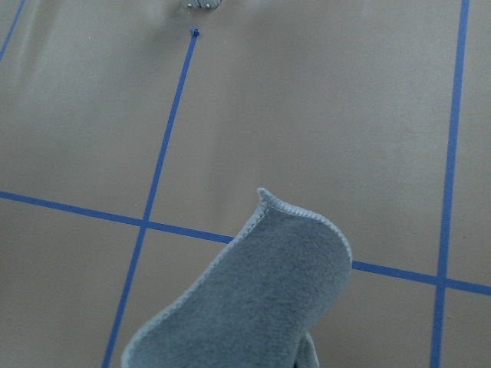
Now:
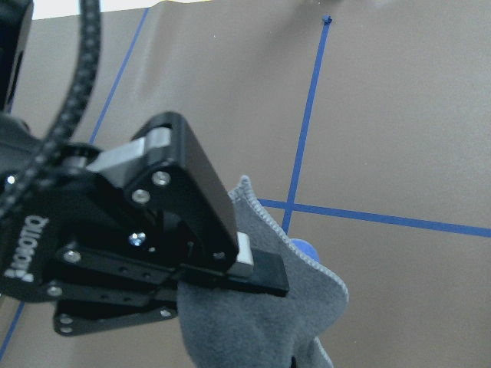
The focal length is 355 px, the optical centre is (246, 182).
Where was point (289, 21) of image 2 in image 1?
[161, 27]
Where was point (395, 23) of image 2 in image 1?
[255, 41]
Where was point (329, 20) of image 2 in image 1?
[196, 33]
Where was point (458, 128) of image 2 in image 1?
[293, 154]
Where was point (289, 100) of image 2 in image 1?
[153, 115]
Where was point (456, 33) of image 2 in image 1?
[305, 57]
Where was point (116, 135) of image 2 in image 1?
out of view
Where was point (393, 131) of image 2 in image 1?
[240, 153]
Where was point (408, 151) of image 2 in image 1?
[250, 173]
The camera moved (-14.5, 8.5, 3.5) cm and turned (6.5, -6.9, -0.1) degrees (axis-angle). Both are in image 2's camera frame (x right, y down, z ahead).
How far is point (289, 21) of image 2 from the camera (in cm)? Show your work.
Same point in image 1: (161, 27)
Lens distortion: small
Without the rotation = (161, 27) rotated by (-6.5, 6.9, 0.1) degrees = (208, 75)
Disparity in x = 208 - 289 = -81 px
Pixels from centre = 208 - 246 = -38 px
Depth = (focal length × move right - pixels from centre × move ahead) / disparity = (355 × (-14.5) - (-38) × 3.5) / (-81) = (-5147.5 - (-133)) / (-81) = -5014.5 / (-81) = 61.9 cm
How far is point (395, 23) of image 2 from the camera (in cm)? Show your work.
Same point in image 1: (255, 41)
Lens distortion: small
Without the rotation = (255, 41) rotated by (-6.5, 6.9, 0.1) degrees = (297, 85)
Disparity in x = 297 - 395 = -98 px
Pixels from centre = 297 - 246 = 51 px
Depth = (focal length × move right - pixels from centre × move ahead) / disparity = (355 × (-14.5) - 51 × 3.5) / (-98) = (-5147.5 - 178.5) / (-98) = -5326 / (-98) = 54.3 cm
